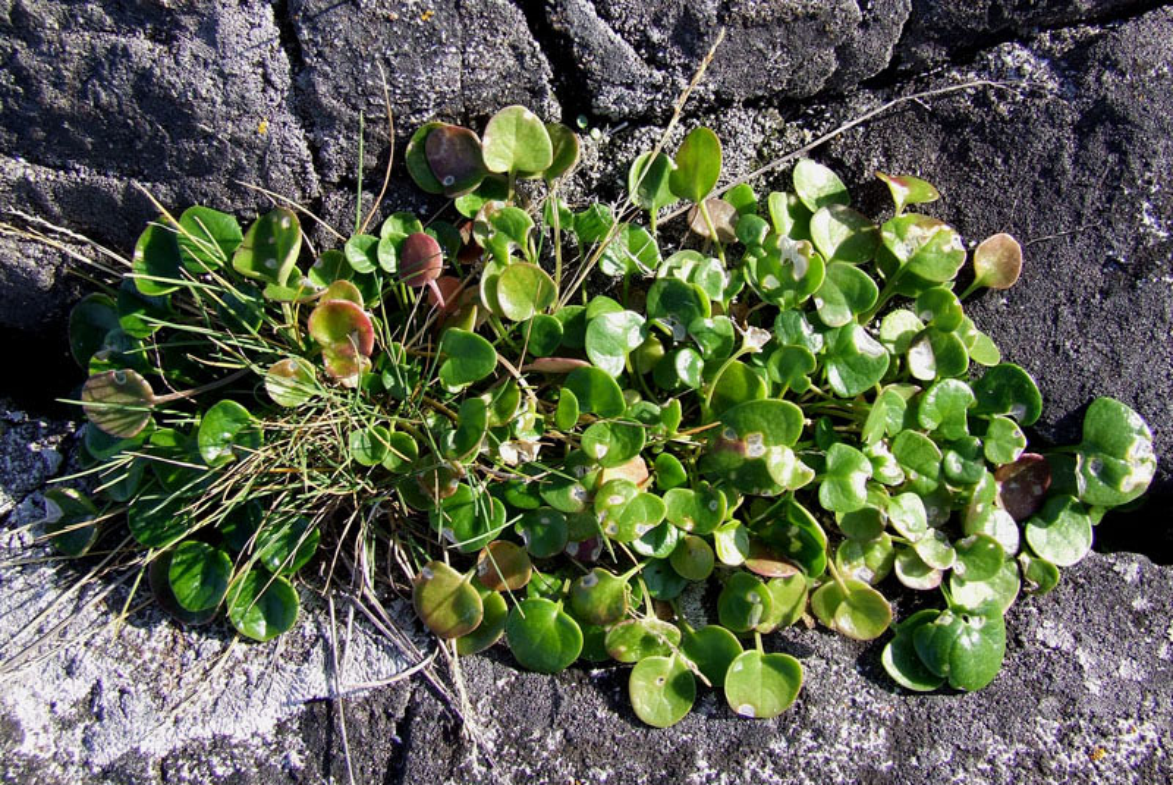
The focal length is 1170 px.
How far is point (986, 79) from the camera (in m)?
0.251
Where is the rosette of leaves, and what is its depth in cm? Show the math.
Location: (596, 424)
Edges: (76, 354), (1150, 468)
Size in the image = √((1150 − 76)² + (468 − 354)²) = 1080 px
True size ≈ 21.7 cm
Distance = focal length × true size ÷ size in the image = 1170 × 21.7 ÷ 1080 = 23.5 cm
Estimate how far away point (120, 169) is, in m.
0.236
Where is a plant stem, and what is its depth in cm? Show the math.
Location: (198, 389)
Edges: (151, 402), (248, 371)
Size in the image = √((248 − 151)² + (402 − 371)²) = 102 px
True size ≈ 2.0 cm
Distance = focal length × true size ÷ size in the image = 1170 × 2.0 ÷ 102 = 22.9 cm
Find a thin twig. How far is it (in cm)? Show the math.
Location: (851, 126)
Edges: (666, 217), (1021, 85)
Size in the image = √((1021 − 666)² + (217 − 85)²) = 379 px
True size ≈ 8.1 cm
Distance = focal length × true size ÷ size in the image = 1170 × 8.1 ÷ 379 = 25.0 cm
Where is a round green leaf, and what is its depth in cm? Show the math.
Location: (962, 647)
Edges: (912, 639), (1005, 653)
Size in the image = √((1005 − 912)² + (653 − 639)²) = 94 px
True size ≈ 1.8 cm
Distance = focal length × true size ÷ size in the image = 1170 × 1.8 ÷ 94 = 22.4 cm
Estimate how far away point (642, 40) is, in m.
0.240
